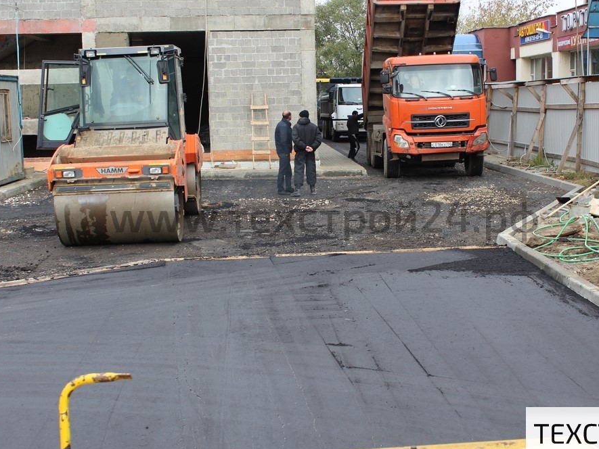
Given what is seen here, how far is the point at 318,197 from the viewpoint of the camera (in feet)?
52.1

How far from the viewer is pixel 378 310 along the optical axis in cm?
742

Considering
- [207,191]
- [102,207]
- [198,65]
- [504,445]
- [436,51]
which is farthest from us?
[198,65]

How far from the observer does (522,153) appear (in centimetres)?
2201

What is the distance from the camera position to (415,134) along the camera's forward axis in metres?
18.1

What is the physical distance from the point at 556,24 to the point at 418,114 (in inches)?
736

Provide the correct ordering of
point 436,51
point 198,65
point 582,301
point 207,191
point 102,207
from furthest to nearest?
point 198,65 > point 436,51 > point 207,191 > point 102,207 > point 582,301

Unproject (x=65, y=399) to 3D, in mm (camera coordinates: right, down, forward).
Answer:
(-1014, 761, 3363)

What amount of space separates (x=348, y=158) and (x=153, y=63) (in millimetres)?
12195

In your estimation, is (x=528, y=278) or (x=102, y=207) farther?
(x=102, y=207)

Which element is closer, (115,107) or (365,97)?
(115,107)

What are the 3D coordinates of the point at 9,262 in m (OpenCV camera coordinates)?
(-3.84, 0.51, 10.26)

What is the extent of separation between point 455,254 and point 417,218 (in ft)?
10.6

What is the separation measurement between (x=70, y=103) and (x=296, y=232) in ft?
13.7

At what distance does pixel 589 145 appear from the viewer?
17.2 metres

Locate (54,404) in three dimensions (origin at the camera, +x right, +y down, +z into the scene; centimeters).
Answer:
(-171, 125, 540)

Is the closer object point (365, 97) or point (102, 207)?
point (102, 207)

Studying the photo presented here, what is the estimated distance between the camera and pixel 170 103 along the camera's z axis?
12103 millimetres

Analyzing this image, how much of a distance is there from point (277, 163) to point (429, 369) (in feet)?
51.6

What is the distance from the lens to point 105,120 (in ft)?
39.5

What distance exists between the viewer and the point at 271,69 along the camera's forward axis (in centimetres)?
2119

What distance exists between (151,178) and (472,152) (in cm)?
982

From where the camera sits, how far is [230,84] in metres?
21.3
